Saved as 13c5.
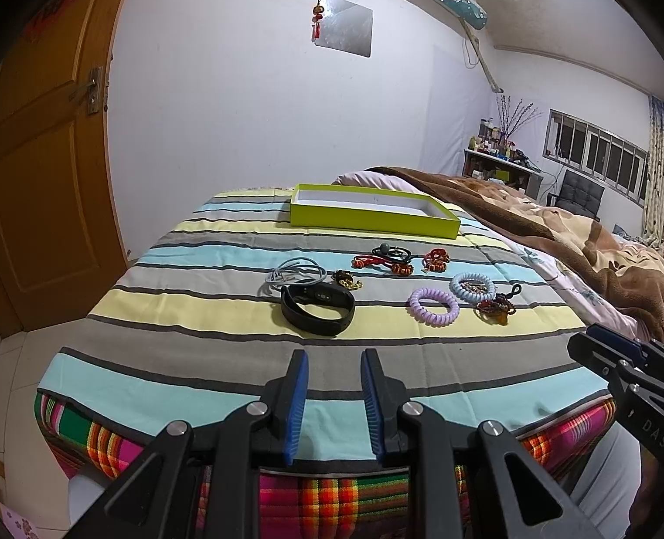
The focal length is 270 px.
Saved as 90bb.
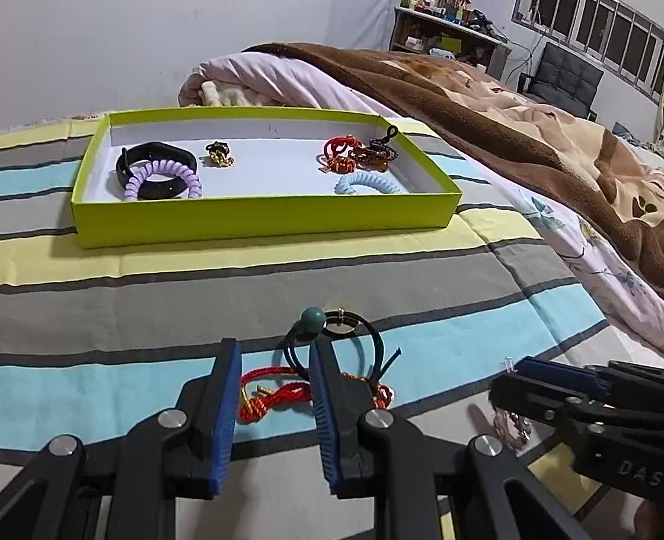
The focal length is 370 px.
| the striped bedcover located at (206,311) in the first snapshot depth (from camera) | 8.5 inches. |
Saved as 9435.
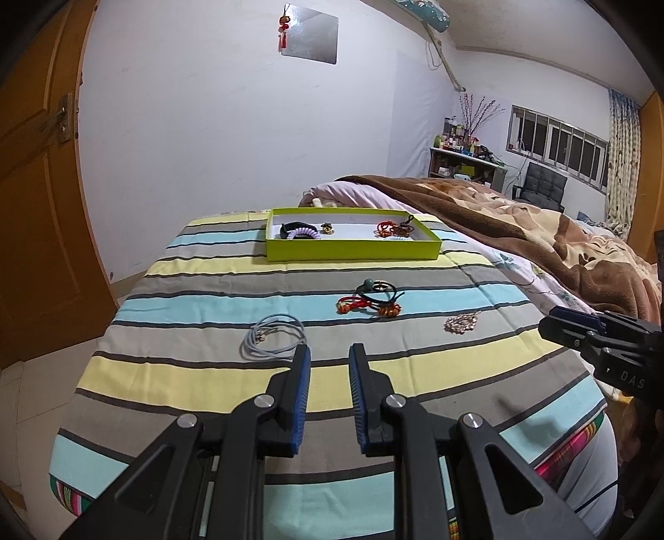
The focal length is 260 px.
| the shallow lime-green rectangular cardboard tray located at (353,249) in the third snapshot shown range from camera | 14.4 inches. |
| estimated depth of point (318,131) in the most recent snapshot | 53.9 inches. |
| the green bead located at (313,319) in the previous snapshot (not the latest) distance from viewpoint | 7.2 inches. |
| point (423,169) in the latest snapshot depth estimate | 87.3 inches. |
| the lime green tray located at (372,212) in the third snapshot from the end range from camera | 15.4 inches. |
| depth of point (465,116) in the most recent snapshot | 78.6 inches. |
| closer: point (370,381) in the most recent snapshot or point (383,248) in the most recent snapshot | Point (370,381) in the most recent snapshot. |
